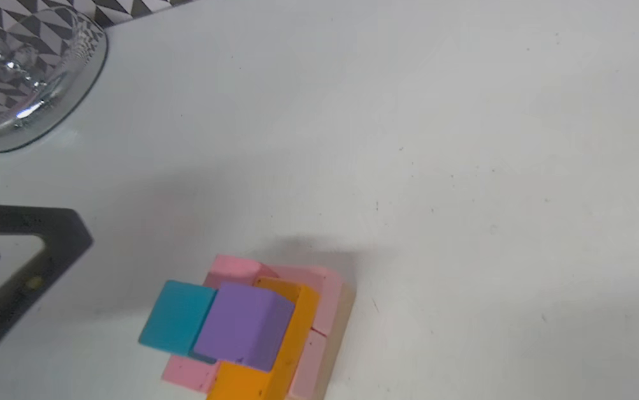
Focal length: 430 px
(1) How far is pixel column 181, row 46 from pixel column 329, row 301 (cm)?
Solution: 30.5 cm
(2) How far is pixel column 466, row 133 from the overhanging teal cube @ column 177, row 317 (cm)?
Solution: 17.5 cm
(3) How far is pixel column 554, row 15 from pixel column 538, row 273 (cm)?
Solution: 16.7 cm
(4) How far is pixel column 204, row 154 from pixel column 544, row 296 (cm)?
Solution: 25.7 cm
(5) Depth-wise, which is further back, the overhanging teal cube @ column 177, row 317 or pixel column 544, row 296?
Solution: the overhanging teal cube @ column 177, row 317
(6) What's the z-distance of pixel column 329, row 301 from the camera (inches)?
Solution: 8.3 in
